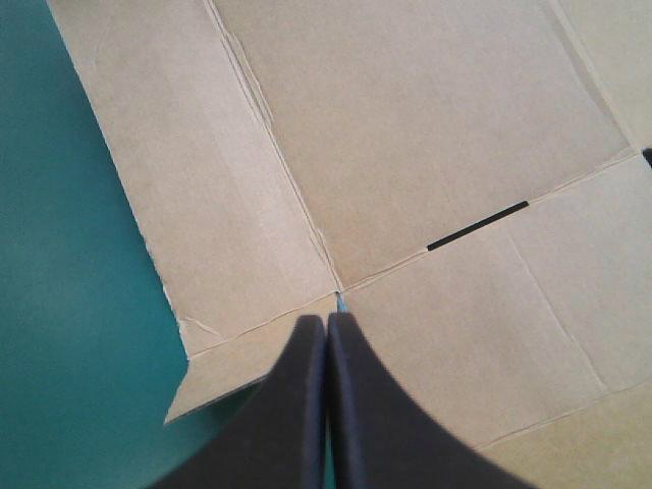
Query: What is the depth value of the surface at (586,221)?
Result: 0.304 metres
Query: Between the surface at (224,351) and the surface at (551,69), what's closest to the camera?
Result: The surface at (224,351)
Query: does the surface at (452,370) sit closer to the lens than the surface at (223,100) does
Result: Yep
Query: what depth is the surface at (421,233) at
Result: 0.312 metres
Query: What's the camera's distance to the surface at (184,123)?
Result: 0.357 metres
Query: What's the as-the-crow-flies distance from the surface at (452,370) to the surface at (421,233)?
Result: 0.082 metres
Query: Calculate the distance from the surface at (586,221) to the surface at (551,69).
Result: 0.110 metres
